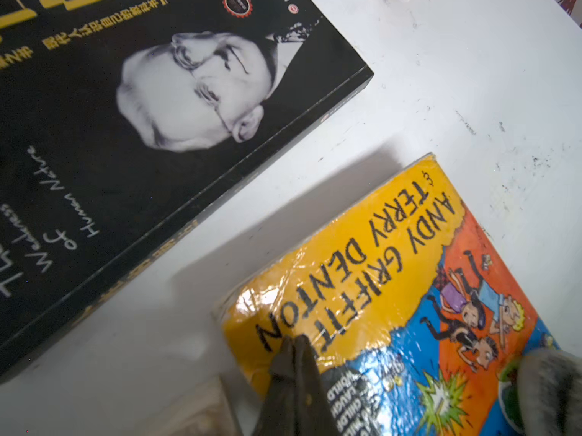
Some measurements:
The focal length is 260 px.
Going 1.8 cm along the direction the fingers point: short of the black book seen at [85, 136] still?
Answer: Yes.
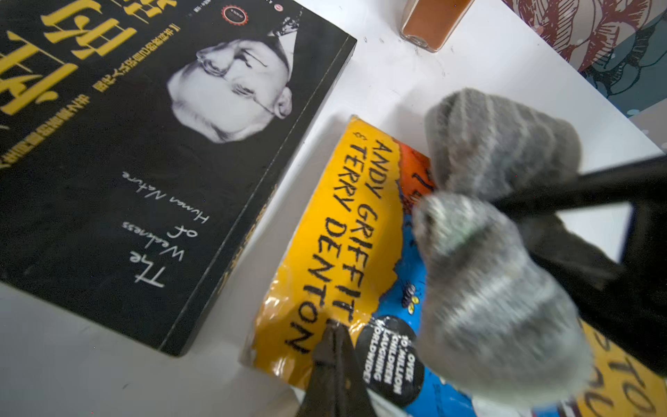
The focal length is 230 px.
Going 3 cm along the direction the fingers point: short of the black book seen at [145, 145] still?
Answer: Yes.
